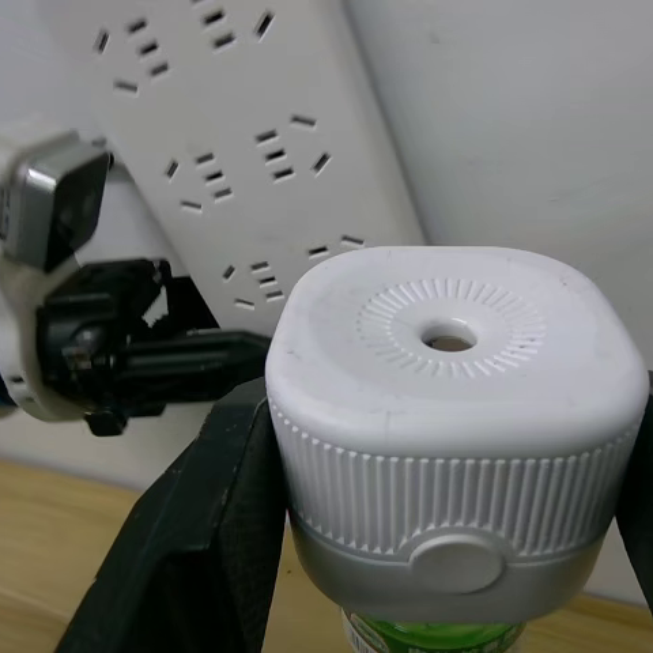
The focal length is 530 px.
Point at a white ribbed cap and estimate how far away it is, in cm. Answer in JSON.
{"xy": [455, 476], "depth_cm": 6.5}
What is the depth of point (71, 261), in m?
0.199
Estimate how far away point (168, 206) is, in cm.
20.2
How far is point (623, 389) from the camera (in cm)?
6.9
